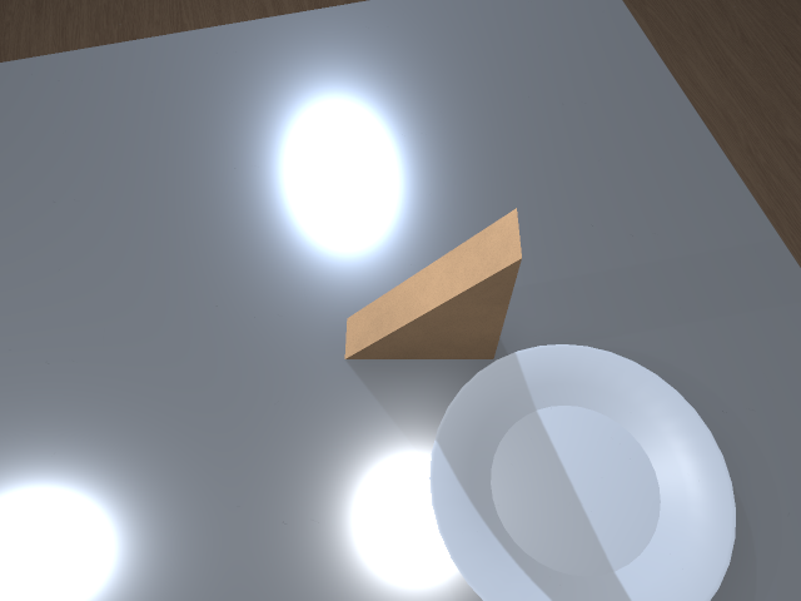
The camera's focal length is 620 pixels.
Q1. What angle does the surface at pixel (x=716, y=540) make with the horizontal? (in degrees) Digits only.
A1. 21

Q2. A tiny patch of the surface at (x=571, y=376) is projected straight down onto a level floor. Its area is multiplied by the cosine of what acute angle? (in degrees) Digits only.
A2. 21

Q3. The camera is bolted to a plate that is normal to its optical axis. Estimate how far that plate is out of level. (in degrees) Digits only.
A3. 29

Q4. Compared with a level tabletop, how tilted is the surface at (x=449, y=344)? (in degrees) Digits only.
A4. 90

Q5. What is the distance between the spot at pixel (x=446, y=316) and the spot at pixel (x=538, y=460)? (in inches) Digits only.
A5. 6

